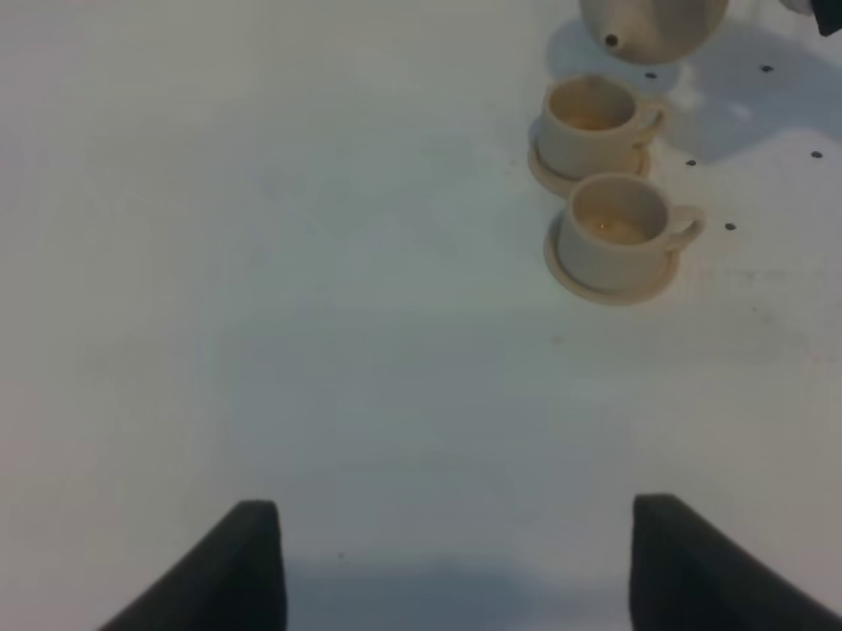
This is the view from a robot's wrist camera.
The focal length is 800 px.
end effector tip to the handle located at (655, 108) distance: 37.6 centimetres
